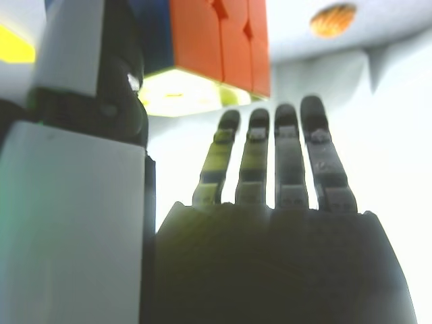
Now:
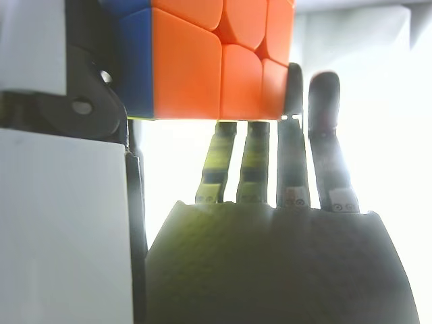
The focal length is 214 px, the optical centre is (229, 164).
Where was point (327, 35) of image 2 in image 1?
[297, 82]
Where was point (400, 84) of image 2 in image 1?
[371, 120]
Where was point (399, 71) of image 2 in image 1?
[367, 109]
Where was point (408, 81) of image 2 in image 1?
[378, 117]
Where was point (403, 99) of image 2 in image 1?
[376, 134]
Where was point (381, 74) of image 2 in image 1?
[351, 113]
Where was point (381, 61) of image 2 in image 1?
[349, 101]
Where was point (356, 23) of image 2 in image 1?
[321, 70]
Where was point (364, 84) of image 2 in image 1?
[338, 123]
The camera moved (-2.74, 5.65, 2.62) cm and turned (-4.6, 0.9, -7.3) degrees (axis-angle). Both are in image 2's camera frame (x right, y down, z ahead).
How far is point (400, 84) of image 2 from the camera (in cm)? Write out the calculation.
Match in image 1: (371, 120)
Lens distortion: too large to triangulate
Depth by eye ≈ 32.3 cm
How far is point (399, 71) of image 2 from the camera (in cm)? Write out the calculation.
Match in image 1: (367, 109)
Lens distortion: too large to triangulate
Depth by eye ≈ 32.1 cm
